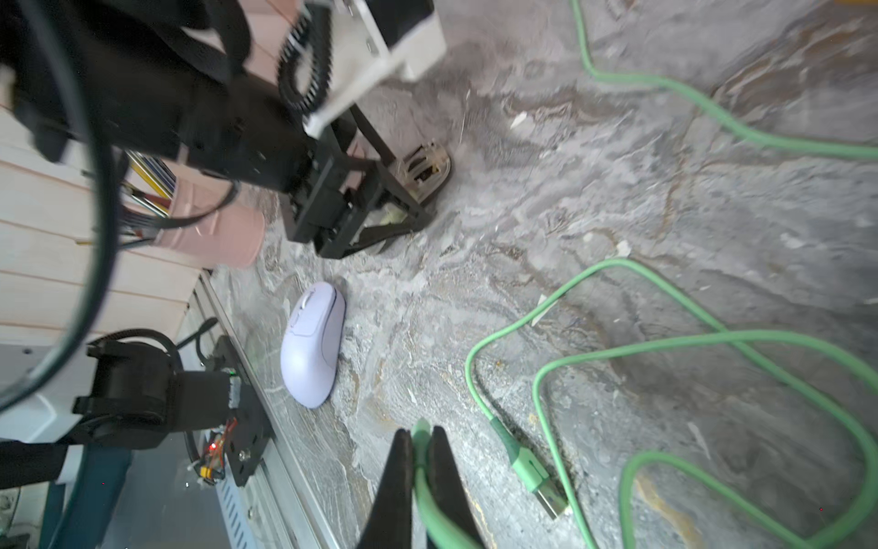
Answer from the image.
Input: Looking at the picture, what's the actual width of the lavender mouse?
A. 30.1cm
B. 5.3cm
C. 9.4cm
D. 16.8cm
Output: B.
Input: depth check: the lavender mouse vs the loose green USB plug, which is farther
A. the loose green USB plug
B. the lavender mouse
Output: B.
